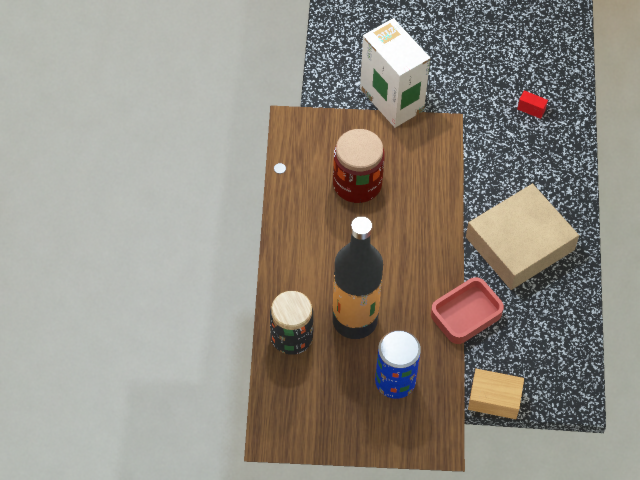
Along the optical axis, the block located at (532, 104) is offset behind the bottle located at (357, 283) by 0.4 metres.
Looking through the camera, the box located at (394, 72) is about 2.6 metres away.
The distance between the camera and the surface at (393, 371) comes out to 2.4 metres.
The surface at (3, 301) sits 3.6 metres from the camera.
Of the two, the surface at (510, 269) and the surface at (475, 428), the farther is the surface at (475, 428).
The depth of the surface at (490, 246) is 2.6 metres.
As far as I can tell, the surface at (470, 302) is 2.6 metres from the camera.
